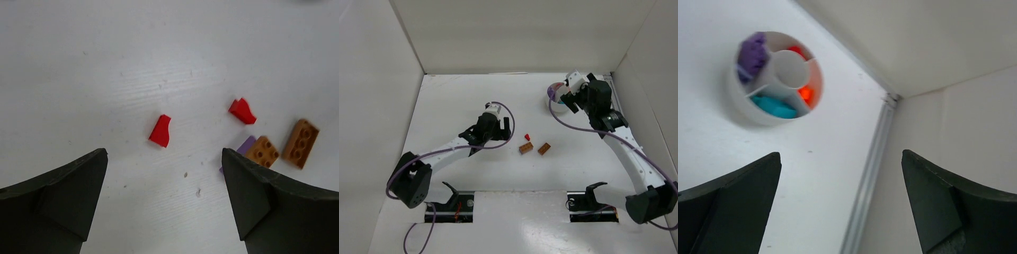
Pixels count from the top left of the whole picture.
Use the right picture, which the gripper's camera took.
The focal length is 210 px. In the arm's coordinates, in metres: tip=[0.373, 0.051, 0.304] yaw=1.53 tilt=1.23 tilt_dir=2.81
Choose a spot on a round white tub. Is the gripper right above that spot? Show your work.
Round white tub: at (741, 108)
Where the gripper would land: (746, 172)
Offset right in the image: about -0.027 m
Offset up in the image: about 0.102 m
Image right, in the arm's axes = (cos(yaw), sin(yaw)) = (cos(1.53), sin(1.53)) = (0.041, 0.999)
Image up, in the arm's axes = (-sin(yaw), cos(yaw)) = (-0.999, 0.041)
Move = offset right * image right + offset up * image up = -0.027 * (0.041, 0.999) + 0.102 * (-0.999, 0.041) = (-0.103, -0.023) m
Target = tip + move = (0.373, 0.051) + (-0.103, -0.023) = (0.270, 0.028) m
Distance to move = sqrt((-0.103)^2 + (-0.023)^2) = 0.106 m
Lined up (within 0.02 m)? 0.106 >= 0.02, so no
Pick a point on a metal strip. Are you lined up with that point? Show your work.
Metal strip: at (871, 165)
Where the gripper would land: (746, 172)
Offset right in the image: about 0.320 m
Offset up in the image: about 0.029 m
Image right, in the arm's axes = (cos(yaw), sin(yaw)) = (cos(1.53), sin(1.53)) = (0.041, 0.999)
Image up, in the arm's axes = (-sin(yaw), cos(yaw)) = (-0.999, 0.041)
Move = offset right * image right + offset up * image up = 0.320 * (0.041, 0.999) + 0.029 * (-0.999, 0.041) = (-0.016, 0.321) m
Target = tip + move = (0.373, 0.051) + (-0.016, 0.321) = (0.357, 0.372) m
Distance to move = sqrt((-0.016)^2 + 0.321^2) = 0.321 m
Lined up (within 0.02 m)? 0.321 >= 0.02, so no
